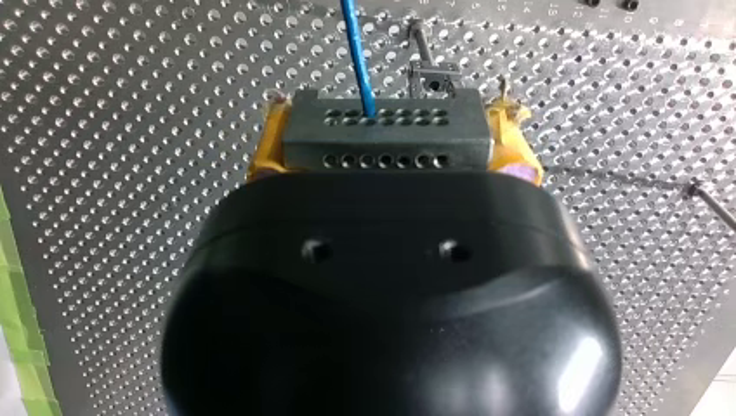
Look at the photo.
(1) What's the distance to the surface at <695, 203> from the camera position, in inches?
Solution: 19.7
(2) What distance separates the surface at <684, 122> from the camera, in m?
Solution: 0.453
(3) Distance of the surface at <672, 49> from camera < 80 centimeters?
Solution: yes
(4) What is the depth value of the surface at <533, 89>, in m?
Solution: 0.439
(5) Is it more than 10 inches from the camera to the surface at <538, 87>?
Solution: yes
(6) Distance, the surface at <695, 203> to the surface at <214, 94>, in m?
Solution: 0.456
